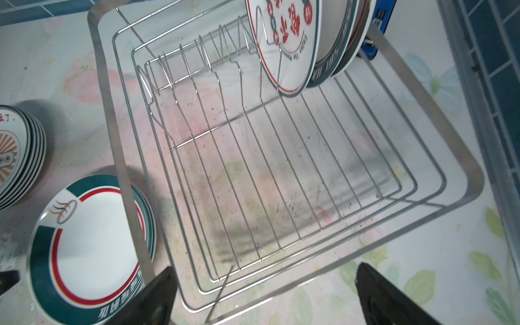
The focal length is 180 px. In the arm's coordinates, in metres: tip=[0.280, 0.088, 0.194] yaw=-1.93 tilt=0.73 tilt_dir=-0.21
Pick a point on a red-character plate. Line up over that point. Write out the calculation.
Red-character plate: at (287, 42)
Spot straight below the gripper: (278, 239)
Gap right in the image: about 0.020 m
Gap up in the image: about 0.238 m
Image right, in the arm's axes = (cos(yaw), sin(yaw)) = (cos(-1.93), sin(-1.93)) = (-0.352, -0.936)
Image up, in the arm's axes = (-sin(yaw), cos(yaw)) = (0.936, -0.352)
Move = gap right * image right + gap up * image up = 0.020 * (-0.352, -0.936) + 0.238 * (0.936, -0.352) = (0.216, -0.102) m
New position = tip + move = (0.280, 0.088) + (0.216, -0.102) = (0.496, -0.014) m
Distance to move = sqrt(0.216^2 + (-0.102)^2) = 0.239 m
Already lined up (within 0.02 m)? 0.239 >= 0.02, so no
